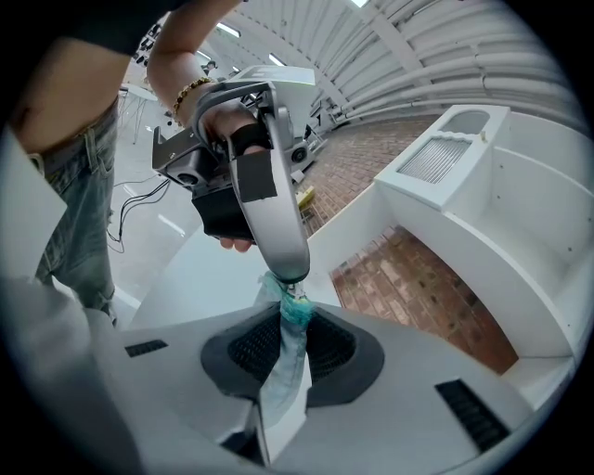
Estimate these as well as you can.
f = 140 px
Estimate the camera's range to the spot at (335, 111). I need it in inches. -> 89.7 inches.
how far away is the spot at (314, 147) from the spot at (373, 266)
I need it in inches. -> 118.0 inches.
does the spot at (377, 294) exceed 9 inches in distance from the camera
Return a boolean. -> True
